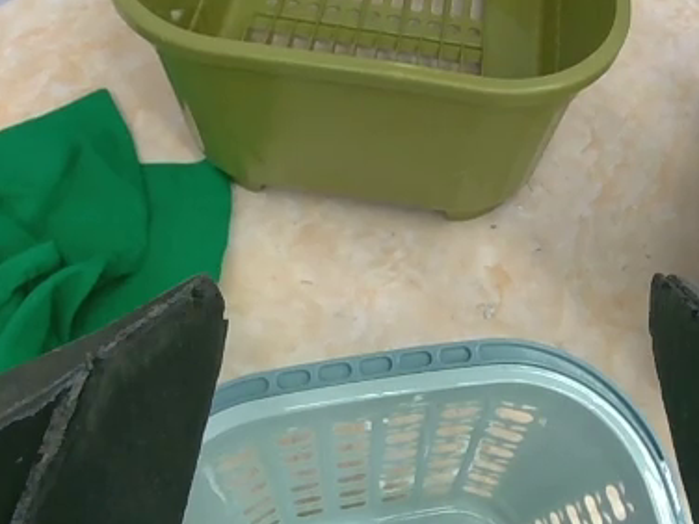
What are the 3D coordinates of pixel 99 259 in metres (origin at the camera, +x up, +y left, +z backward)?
(0.002, 0.139, -0.425)

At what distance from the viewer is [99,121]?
1.697ft

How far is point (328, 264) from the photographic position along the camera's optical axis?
482mm

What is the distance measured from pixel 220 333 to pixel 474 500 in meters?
0.296

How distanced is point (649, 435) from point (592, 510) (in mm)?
58

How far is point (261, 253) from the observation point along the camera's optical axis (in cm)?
48.6

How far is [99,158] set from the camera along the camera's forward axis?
0.497 metres

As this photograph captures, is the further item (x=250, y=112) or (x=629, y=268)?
(x=629, y=268)

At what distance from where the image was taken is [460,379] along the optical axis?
0.267 meters

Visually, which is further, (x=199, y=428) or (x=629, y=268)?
(x=629, y=268)

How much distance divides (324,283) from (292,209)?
59mm

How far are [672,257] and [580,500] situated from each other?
0.788 feet

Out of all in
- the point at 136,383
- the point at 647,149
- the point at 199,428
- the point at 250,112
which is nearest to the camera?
the point at 136,383

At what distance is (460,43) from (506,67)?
0.041 metres

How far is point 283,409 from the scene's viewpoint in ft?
0.866

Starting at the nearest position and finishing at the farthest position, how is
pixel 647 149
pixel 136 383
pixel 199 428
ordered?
pixel 136 383 → pixel 199 428 → pixel 647 149

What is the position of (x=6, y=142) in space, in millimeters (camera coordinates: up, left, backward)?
(80, 226, -502)

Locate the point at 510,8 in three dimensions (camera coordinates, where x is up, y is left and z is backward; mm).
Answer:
(204, -129, -560)

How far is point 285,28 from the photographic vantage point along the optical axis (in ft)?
1.786

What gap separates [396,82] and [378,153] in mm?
76

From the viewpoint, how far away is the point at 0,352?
40.0cm

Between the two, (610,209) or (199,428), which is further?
(610,209)

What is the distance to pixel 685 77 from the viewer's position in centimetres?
55.6
